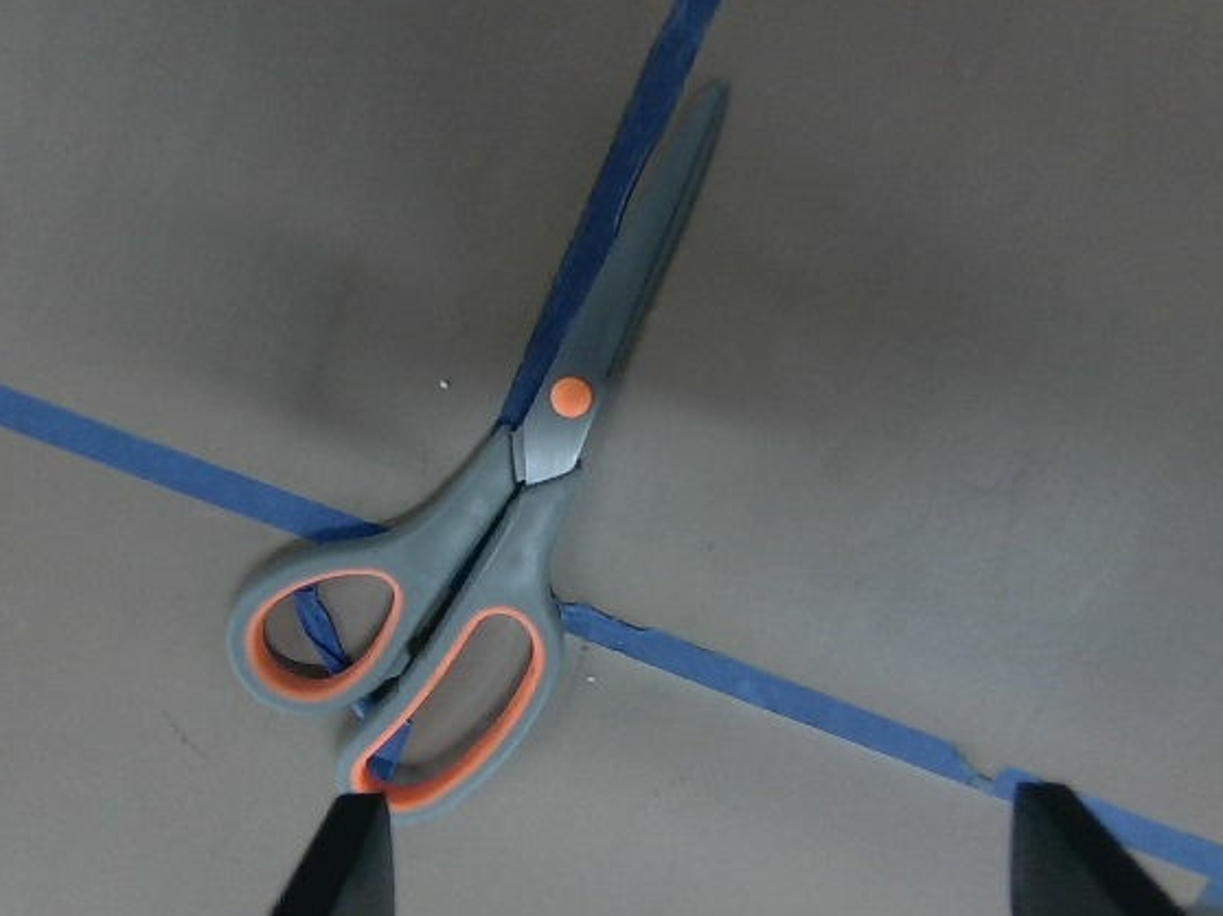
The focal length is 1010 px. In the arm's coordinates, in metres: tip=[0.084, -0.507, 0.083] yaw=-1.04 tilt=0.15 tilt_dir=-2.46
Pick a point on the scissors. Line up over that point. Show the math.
Scissors: at (461, 566)
Where the gripper would land: (658, 600)
Error right in the image ≈ -0.047 m
Error up in the image ≈ 0.011 m
Image right, in the arm's axes = (cos(yaw), sin(yaw)) = (cos(-1.04), sin(-1.04)) = (0.506, -0.862)
Image up, in the arm's axes = (-sin(yaw), cos(yaw)) = (0.862, 0.506)
Move = error right · image right + error up · image up = -0.047 · (0.506, -0.862) + 0.011 · (0.862, 0.506) = (-0.014, 0.046) m
Target = tip + move = (0.084, -0.507) + (-0.014, 0.046) = (0.070, -0.461) m
Distance to move = √((-0.014)² + 0.046²) = 0.048 m
Lined up before moving (within 0.02 m)? 0.048 ≥ 0.02, so no
